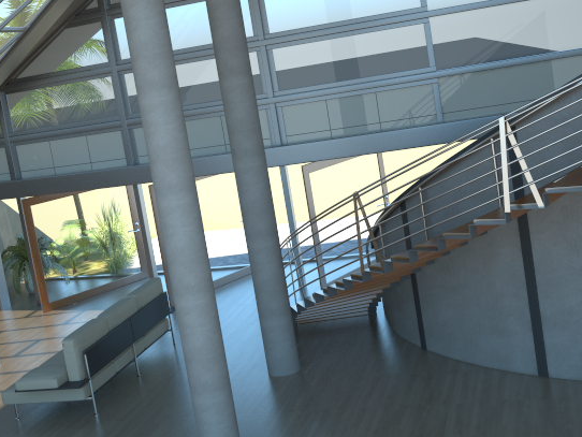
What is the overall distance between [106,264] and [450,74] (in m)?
7.07

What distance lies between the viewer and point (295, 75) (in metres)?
14.4

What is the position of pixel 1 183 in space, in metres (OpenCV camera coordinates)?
(-4.98, -0.61, 16.16)

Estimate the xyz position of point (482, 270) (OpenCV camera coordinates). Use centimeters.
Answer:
(198, 53, 999)

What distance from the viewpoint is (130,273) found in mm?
17380

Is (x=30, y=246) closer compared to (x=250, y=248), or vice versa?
(x=250, y=248)

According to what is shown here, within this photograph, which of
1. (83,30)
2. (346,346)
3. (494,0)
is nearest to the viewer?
(346,346)

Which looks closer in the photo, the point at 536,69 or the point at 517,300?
the point at 517,300

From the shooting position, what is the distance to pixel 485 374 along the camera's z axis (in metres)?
10.1

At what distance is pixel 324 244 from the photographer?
47.4 ft

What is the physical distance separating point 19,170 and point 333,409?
8771 millimetres

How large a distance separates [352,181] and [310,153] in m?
1.20

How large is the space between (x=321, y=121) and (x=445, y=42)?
216 cm

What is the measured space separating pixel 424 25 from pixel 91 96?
5.51 m

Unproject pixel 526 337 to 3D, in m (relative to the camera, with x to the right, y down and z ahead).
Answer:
(2.37, 1.20, 9.79)

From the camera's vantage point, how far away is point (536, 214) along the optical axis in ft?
30.8

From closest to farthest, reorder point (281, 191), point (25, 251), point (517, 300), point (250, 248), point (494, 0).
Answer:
point (517, 300) < point (250, 248) < point (494, 0) < point (25, 251) < point (281, 191)

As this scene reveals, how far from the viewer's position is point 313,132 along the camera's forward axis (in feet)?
47.4

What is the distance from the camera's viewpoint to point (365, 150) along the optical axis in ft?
46.1

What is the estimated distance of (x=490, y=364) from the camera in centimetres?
1021

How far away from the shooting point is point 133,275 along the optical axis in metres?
17.4

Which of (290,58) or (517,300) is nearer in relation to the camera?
(517,300)

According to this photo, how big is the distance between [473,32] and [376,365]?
18.0 feet
